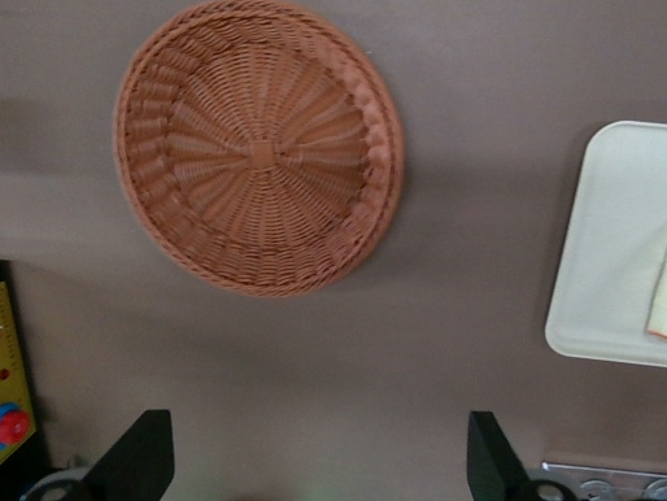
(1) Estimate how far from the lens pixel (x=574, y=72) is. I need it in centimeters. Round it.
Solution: 47
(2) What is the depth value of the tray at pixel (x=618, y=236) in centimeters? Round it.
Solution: 52
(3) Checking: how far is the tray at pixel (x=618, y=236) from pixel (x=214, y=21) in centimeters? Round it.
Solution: 46
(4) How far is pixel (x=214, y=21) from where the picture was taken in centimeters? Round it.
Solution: 48
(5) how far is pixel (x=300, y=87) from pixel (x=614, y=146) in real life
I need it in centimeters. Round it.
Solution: 32
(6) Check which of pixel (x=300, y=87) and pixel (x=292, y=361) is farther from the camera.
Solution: pixel (x=292, y=361)
